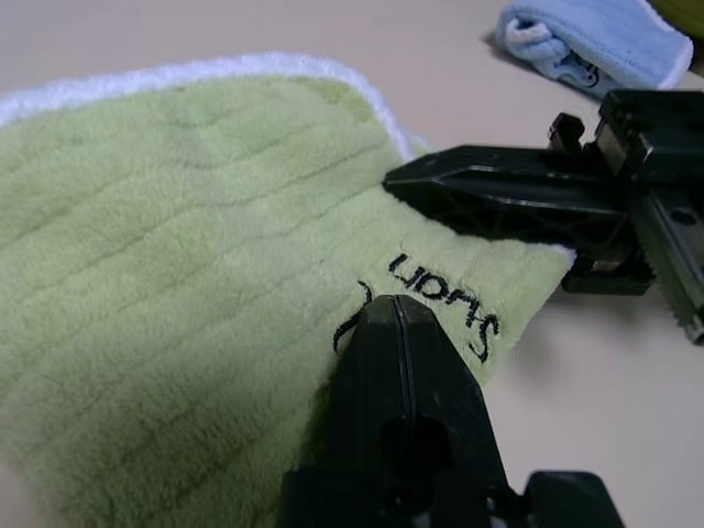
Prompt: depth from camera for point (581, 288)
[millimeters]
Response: The camera sees point (581, 288) at a depth of 162mm.

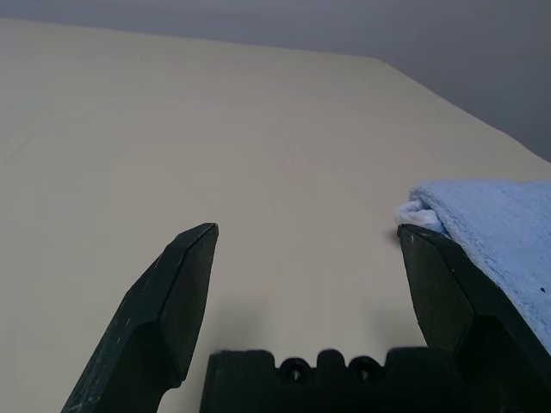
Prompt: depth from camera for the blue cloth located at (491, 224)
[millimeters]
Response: The camera sees the blue cloth located at (491, 224) at a depth of 164mm.

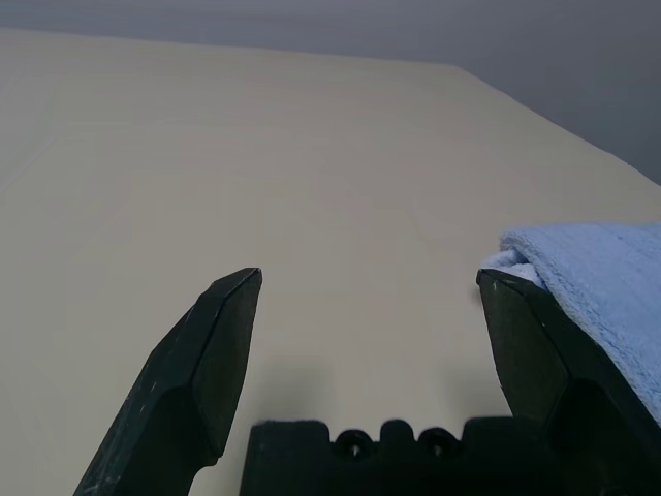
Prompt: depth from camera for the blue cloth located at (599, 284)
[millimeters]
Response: The camera sees the blue cloth located at (599, 284) at a depth of 154mm.

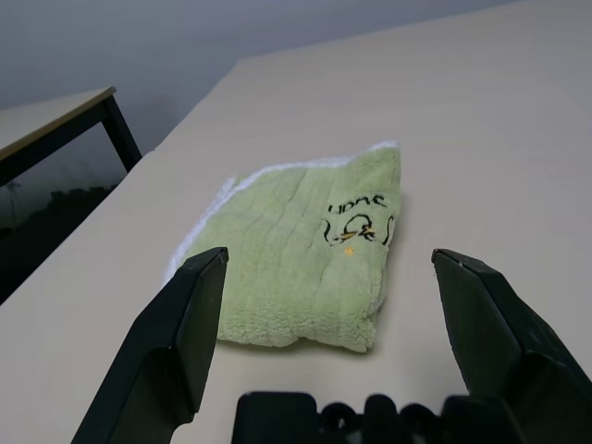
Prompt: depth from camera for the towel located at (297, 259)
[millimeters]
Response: The camera sees the towel located at (297, 259) at a depth of 217mm.

